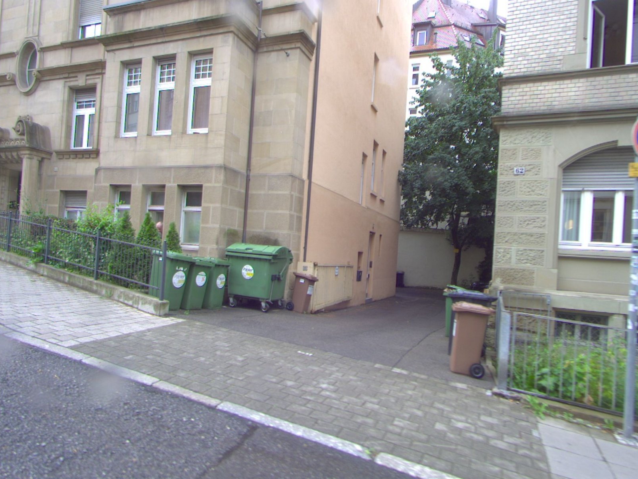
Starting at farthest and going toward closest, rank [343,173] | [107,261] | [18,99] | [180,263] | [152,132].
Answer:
[18,99], [343,173], [152,132], [107,261], [180,263]

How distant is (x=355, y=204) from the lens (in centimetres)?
1392

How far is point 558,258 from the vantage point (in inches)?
290

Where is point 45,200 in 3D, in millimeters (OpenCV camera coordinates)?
(-8739, -1188, 13085)

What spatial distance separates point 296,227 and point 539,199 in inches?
216

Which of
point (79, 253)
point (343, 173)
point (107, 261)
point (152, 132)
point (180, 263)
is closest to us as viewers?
point (180, 263)

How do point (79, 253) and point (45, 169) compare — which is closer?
point (79, 253)

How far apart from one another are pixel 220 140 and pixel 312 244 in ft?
11.6

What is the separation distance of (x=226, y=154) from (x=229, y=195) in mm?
917

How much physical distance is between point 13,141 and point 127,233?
356 inches

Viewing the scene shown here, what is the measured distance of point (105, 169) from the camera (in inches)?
424

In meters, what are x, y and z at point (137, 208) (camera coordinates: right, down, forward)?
(-4.57, -0.76, 10.22)

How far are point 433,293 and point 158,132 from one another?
18.3 meters

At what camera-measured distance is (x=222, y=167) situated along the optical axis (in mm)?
9282

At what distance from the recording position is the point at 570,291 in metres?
7.26

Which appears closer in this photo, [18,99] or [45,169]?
[45,169]

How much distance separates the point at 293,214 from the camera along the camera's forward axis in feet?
32.3

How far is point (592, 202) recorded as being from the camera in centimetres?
736

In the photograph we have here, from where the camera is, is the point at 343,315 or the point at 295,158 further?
the point at 343,315

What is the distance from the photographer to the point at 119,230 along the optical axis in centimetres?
801

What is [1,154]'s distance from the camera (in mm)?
13100

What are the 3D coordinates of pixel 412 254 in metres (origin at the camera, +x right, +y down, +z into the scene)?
(6.71, 1.06, 27.71)

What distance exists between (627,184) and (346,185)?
312 inches
